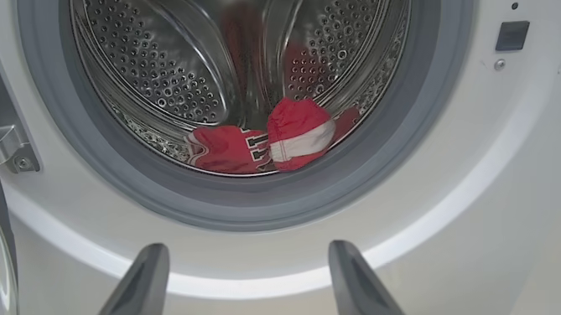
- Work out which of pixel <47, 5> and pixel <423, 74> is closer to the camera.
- Pixel <47, 5>.
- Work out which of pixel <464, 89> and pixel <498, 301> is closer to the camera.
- Pixel <464, 89>.
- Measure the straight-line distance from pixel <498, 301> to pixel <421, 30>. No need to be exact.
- 31cm.
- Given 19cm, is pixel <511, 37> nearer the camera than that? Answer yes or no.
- No.
